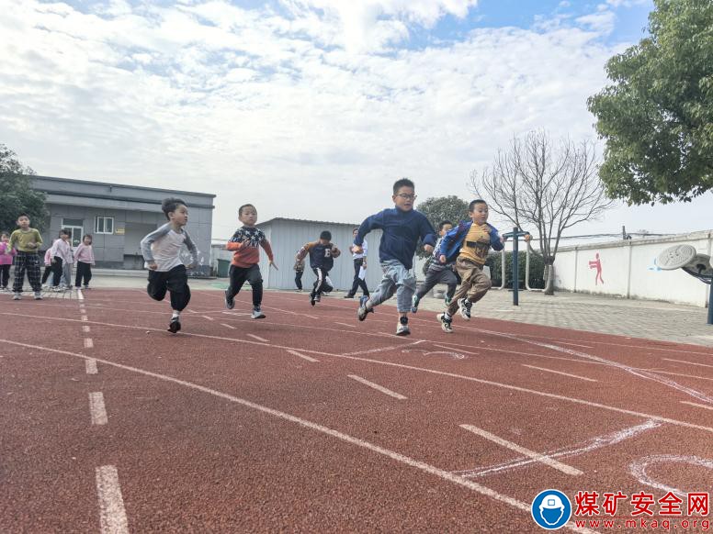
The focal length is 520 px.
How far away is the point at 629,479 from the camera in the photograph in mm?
2473

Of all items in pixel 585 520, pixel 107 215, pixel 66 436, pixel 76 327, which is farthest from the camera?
pixel 107 215

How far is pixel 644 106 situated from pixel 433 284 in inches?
241

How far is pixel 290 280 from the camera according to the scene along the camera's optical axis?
2242 centimetres

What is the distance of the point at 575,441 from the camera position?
9.82ft

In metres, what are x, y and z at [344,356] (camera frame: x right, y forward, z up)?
(-0.13, 5.51, -0.96)

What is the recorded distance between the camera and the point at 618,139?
38.0 feet

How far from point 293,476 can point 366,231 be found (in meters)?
4.99

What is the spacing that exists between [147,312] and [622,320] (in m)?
9.90

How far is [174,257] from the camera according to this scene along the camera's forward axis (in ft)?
22.3

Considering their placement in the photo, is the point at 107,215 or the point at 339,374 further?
the point at 107,215

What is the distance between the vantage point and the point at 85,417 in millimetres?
3140

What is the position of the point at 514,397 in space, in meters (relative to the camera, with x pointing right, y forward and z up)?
(1.22, 3.99, -1.01)

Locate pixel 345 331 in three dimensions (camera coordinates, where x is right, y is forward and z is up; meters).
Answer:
(-0.16, 7.63, -0.96)

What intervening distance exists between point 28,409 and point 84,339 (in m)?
3.00

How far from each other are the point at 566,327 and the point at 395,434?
7.67 metres

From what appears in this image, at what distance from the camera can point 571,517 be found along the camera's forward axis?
6.93 ft

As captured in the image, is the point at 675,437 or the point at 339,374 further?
the point at 339,374

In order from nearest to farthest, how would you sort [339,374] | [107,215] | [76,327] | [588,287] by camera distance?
[339,374] → [76,327] → [588,287] → [107,215]

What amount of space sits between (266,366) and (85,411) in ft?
5.89

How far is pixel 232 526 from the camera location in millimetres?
1932

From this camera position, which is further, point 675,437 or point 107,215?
point 107,215

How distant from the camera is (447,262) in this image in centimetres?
824
